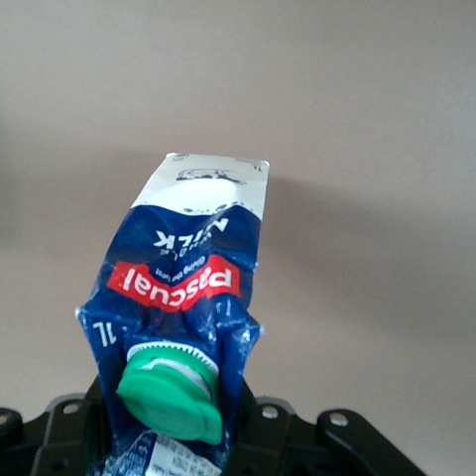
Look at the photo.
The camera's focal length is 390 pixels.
The breadth of the green cap at 169,386 is about 0.030 m.
The green cap at 169,386 has a depth from the camera of 0.115 m.
